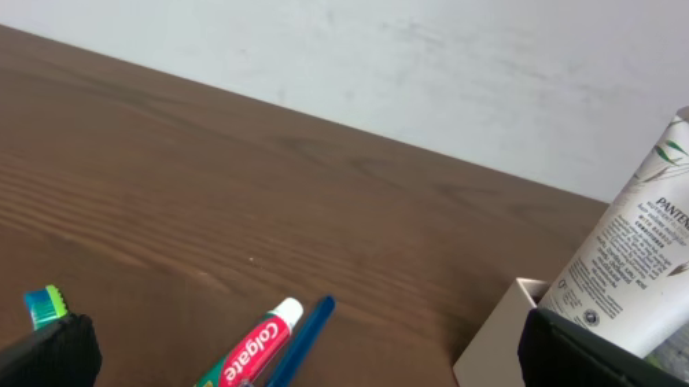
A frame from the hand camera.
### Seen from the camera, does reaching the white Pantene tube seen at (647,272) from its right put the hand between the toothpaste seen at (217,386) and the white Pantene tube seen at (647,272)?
no

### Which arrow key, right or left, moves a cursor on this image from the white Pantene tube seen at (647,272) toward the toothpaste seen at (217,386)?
left

